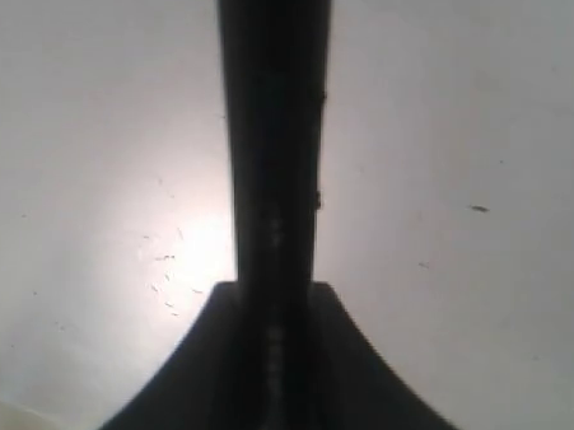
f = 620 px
(1) Does the spot at column 446, row 140 appear deeper in the image than the spot at column 197, row 134?
Solution: nope
(2) How far is the spot at column 37, row 61 located from the spot at column 446, row 140? Give it in metres. Digits only.
Solution: 0.123
(3) How much distance separates the camera from the spot at column 37, row 61? Give it in metres. Digits only.
Solution: 0.187
(4) At what distance from the camera does the spot at column 220, row 322 appear? Give it in metres. Digits only.
Solution: 0.096
(5) Which is farther out, the spot at column 549, row 252 or the spot at column 271, row 370?
Solution: spot at column 549, row 252
(6) depth of the spot at column 127, row 24
Give it in metres. Digits only.
Solution: 0.162
